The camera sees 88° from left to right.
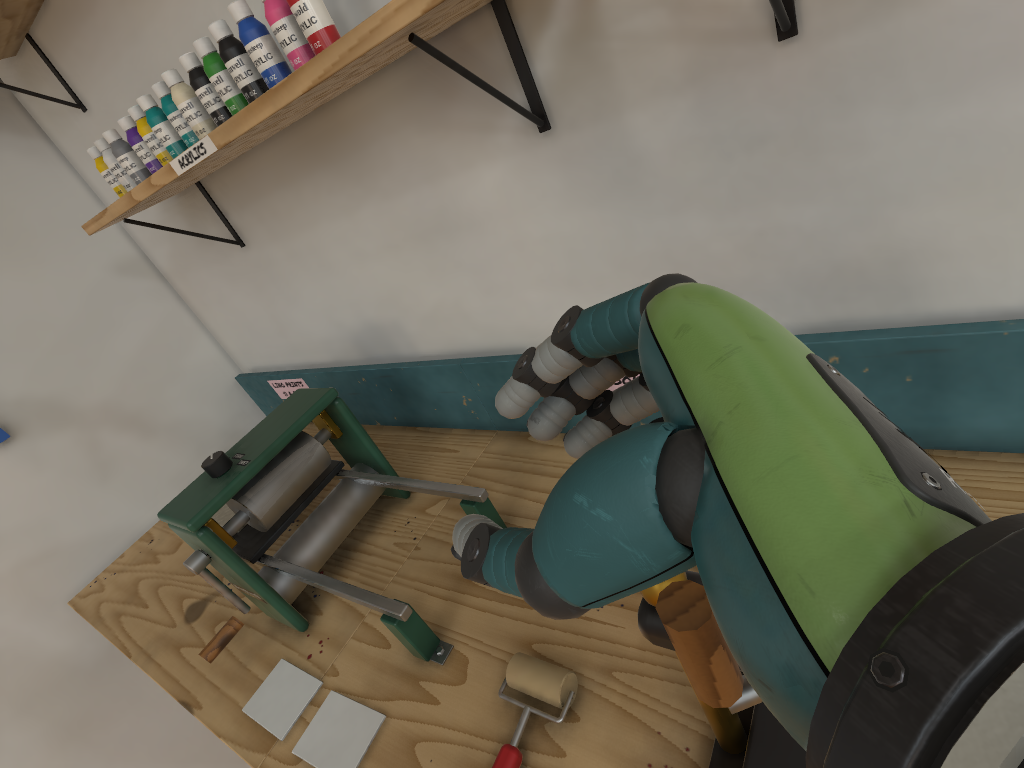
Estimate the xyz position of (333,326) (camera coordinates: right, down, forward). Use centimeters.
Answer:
(-38.3, -12.3, 113.8)

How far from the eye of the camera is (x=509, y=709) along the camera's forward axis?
0.57 metres

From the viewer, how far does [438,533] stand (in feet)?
2.78

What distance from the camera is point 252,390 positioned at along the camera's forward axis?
146.3cm

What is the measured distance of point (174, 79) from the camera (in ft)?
2.41

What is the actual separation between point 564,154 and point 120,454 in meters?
1.29

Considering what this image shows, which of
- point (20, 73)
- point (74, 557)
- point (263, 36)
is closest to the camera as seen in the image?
point (263, 36)

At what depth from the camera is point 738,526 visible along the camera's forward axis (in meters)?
0.08

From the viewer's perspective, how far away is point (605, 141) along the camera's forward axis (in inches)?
23.91

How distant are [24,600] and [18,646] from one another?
9.6 centimetres

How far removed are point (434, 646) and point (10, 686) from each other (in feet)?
3.68

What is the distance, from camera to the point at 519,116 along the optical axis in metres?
0.64

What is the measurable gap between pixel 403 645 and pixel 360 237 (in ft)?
2.12

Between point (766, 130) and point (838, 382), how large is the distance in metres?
0.53

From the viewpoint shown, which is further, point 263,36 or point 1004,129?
point 263,36

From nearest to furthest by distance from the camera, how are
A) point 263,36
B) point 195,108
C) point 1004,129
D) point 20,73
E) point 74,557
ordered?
point 1004,129 < point 263,36 < point 195,108 < point 20,73 < point 74,557

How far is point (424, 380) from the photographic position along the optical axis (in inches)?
40.18

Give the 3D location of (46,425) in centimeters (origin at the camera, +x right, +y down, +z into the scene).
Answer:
(-104.0, 9.3, 118.6)

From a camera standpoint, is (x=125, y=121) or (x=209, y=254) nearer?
(x=125, y=121)

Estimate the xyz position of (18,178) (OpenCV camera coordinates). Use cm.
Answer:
(-107.6, -44.8, 115.8)

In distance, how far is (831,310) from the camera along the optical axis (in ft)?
1.99

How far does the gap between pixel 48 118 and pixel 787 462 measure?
5.271ft

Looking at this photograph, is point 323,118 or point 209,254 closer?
point 323,118
